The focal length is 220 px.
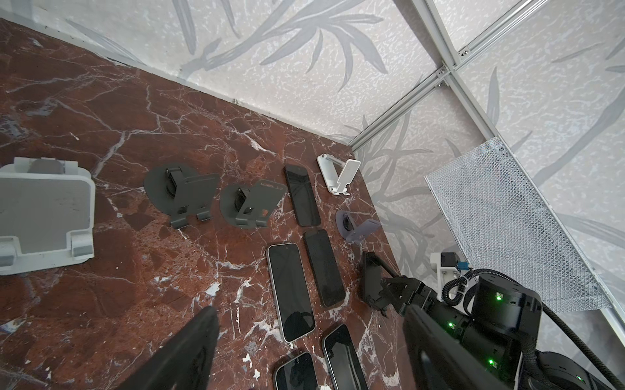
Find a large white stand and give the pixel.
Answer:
[44,215]

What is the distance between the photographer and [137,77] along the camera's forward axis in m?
0.375

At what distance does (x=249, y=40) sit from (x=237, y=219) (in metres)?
0.338

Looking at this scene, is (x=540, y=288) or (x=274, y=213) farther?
(x=540, y=288)

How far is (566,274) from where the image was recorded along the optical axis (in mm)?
451

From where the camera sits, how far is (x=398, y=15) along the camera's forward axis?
48.7 cm

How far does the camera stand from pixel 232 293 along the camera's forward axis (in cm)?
32.7

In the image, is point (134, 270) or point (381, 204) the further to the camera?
point (381, 204)

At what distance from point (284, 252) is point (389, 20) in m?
0.527

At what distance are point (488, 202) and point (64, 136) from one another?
0.809m

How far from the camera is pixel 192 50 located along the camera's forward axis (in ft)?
1.389

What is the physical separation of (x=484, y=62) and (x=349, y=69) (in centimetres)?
38.1

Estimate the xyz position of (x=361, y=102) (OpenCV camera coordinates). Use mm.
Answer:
(160, -275, 704)

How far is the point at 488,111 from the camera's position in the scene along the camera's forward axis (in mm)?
594

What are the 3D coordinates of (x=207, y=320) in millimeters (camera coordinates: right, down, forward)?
(-40, 46, 85)

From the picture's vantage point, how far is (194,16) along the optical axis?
0.379 metres

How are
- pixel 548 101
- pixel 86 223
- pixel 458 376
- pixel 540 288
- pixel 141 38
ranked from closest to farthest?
pixel 458 376
pixel 86 223
pixel 141 38
pixel 540 288
pixel 548 101

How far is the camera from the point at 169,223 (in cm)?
31.1
